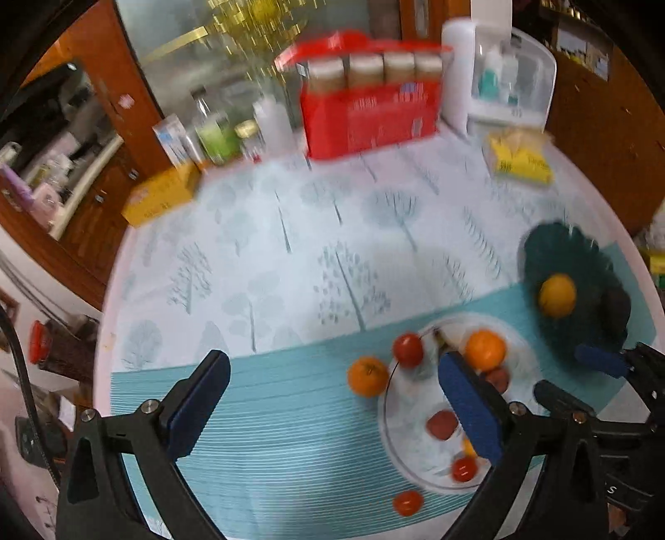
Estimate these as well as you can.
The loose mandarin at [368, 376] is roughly 4.0 centimetres across.
